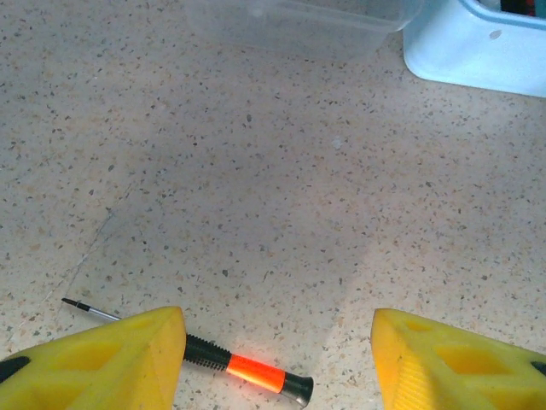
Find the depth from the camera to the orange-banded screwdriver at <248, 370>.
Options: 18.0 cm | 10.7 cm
18.0 cm

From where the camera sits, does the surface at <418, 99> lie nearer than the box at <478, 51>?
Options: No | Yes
No

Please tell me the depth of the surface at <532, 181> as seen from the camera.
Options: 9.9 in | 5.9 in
9.9 in

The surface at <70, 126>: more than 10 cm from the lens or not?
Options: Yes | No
Yes

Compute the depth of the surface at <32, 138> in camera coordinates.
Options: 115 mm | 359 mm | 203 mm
203 mm

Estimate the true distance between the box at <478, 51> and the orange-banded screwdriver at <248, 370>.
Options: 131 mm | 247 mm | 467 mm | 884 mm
247 mm

